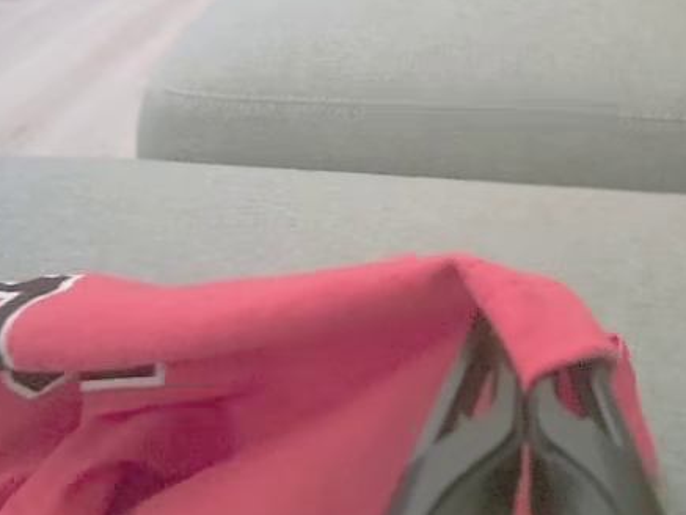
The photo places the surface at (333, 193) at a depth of 0.436 meters.
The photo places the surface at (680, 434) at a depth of 0.259 meters.
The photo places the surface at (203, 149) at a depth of 0.644 meters.
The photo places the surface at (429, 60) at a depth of 0.591 meters.
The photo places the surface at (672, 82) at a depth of 0.524 meters.
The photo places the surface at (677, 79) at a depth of 0.525 meters.
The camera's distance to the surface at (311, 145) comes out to 0.609 meters.
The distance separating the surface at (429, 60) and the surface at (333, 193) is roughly 0.206 meters.
